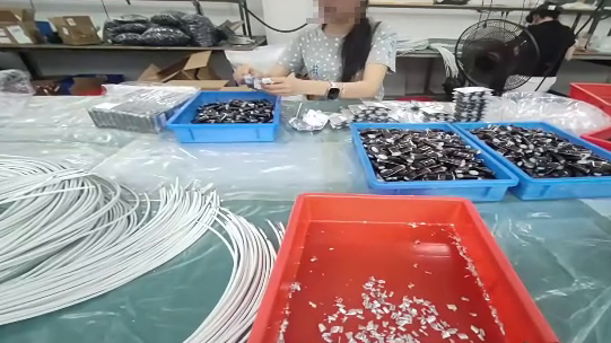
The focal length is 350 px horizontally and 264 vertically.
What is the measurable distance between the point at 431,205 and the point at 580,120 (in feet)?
1.87

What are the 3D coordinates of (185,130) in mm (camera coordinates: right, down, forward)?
(-267, -118, 862)

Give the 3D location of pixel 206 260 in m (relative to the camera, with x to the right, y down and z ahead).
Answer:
(-0.123, 0.151, 0.453)

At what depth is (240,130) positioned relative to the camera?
87.2cm

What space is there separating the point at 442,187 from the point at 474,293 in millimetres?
238

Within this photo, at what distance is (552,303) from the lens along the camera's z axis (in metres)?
0.34

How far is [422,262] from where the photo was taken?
16.50 inches

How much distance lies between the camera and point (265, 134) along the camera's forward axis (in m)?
0.87

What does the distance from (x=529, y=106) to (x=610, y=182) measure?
40.7 centimetres

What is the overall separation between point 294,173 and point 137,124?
1.518 ft

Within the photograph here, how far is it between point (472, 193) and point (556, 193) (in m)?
0.16

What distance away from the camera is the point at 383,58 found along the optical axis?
112.0 centimetres

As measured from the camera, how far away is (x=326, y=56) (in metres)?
1.18

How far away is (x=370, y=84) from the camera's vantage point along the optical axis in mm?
1105

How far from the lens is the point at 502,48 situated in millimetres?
1491

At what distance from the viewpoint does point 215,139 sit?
2.842 feet

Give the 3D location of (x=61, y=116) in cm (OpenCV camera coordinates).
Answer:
(-63.9, -18.7, 105.8)

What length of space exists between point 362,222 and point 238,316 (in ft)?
0.81
